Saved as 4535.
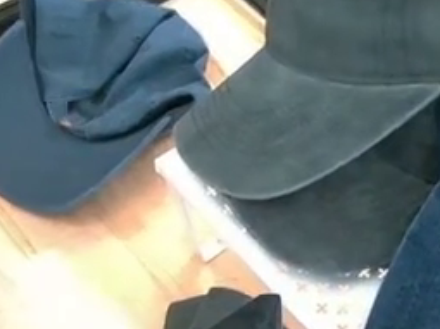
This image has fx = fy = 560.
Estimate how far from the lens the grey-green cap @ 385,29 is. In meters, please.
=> Roughly 0.252 meters
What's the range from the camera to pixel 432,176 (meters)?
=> Roughly 0.250 meters
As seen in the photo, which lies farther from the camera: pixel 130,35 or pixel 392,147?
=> Pixel 130,35
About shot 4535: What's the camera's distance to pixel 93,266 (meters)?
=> Roughly 0.471 meters
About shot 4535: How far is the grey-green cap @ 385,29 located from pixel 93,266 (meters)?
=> Roughly 0.313 meters
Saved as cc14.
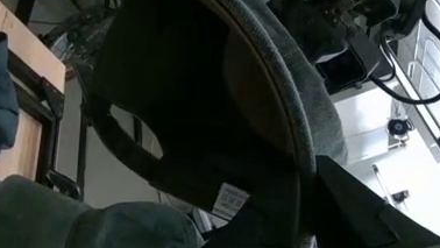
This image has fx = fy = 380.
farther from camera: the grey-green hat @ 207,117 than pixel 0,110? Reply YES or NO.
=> NO
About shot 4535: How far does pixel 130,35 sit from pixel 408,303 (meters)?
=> Roughly 0.410 meters
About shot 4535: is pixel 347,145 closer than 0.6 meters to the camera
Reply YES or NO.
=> YES
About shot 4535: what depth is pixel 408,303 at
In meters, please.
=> Roughly 0.235 meters
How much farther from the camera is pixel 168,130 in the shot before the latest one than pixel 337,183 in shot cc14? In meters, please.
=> 0.453 meters
